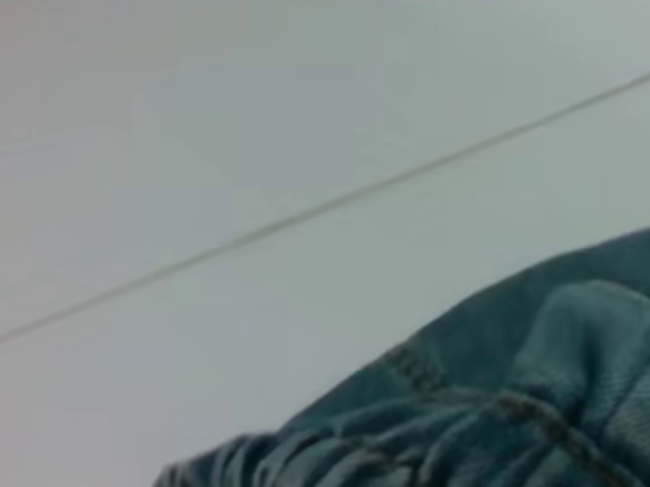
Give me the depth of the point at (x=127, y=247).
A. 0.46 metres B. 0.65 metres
A.

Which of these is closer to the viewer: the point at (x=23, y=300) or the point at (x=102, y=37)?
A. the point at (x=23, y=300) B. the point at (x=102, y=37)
A.

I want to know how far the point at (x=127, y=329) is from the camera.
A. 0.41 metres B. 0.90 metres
A.

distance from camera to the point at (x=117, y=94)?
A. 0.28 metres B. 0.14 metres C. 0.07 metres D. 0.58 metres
D.

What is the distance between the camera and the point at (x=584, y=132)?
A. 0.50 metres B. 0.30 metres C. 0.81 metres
A.

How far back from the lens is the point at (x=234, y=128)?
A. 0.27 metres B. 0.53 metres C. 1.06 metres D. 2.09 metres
B.

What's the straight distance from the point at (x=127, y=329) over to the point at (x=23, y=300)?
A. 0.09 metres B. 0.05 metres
B.

